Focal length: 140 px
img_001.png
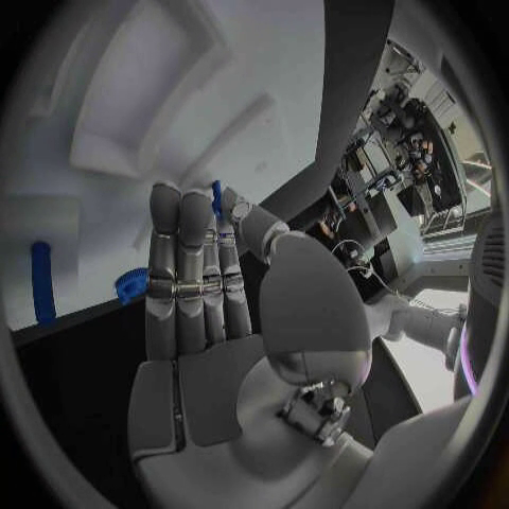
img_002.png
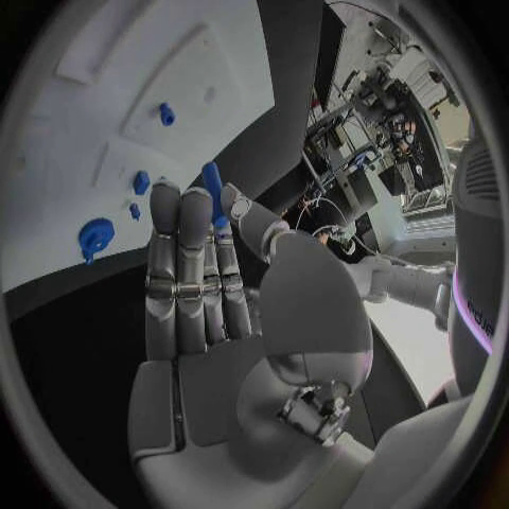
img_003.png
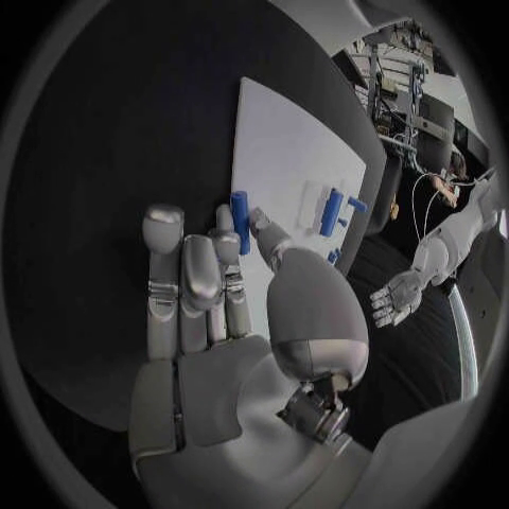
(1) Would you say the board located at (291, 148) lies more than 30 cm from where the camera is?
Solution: No
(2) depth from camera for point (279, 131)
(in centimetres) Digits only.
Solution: 12.1
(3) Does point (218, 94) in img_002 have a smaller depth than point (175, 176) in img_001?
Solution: No
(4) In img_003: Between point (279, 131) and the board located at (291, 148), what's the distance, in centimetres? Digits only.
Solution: 2.6
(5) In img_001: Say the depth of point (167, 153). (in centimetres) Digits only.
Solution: 7.7
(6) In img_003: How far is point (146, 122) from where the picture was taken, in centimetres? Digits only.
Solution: 6.5
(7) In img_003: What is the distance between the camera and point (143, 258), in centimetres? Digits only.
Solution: 10.5
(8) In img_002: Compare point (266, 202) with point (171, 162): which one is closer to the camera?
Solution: point (171, 162)
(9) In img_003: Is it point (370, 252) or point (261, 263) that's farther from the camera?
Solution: point (370, 252)
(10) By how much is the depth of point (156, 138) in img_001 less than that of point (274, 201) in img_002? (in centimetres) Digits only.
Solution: 132.6
